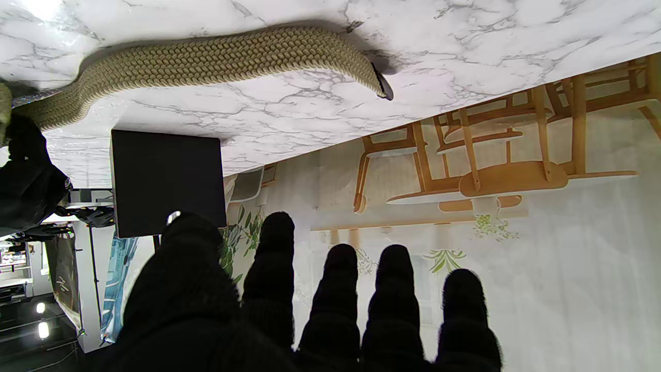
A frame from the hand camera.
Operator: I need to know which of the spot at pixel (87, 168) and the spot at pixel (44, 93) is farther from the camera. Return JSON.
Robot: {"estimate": "spot at pixel (87, 168)"}
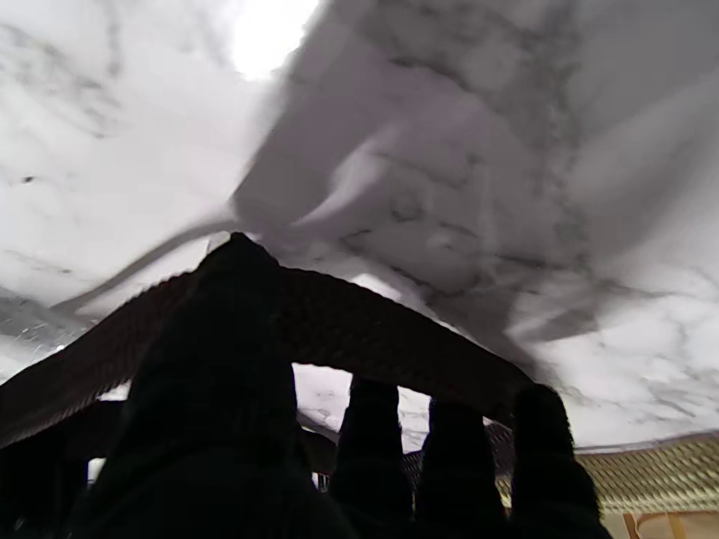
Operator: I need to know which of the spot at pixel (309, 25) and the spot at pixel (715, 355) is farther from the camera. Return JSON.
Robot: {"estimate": "spot at pixel (715, 355)"}
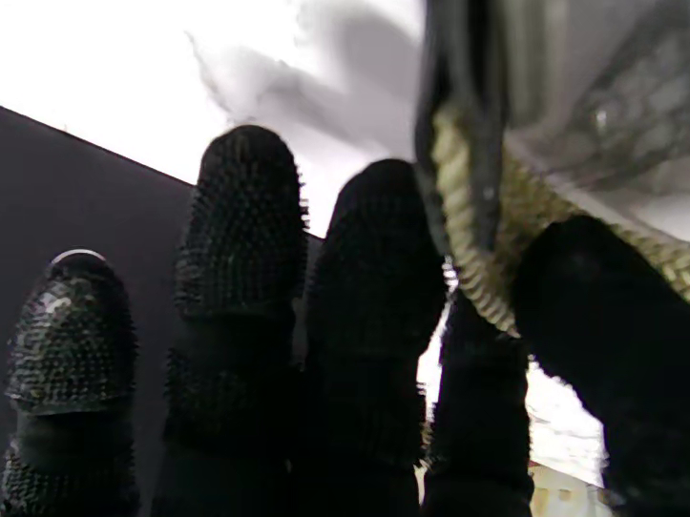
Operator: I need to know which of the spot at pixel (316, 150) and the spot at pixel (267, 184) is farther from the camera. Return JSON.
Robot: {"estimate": "spot at pixel (316, 150)"}
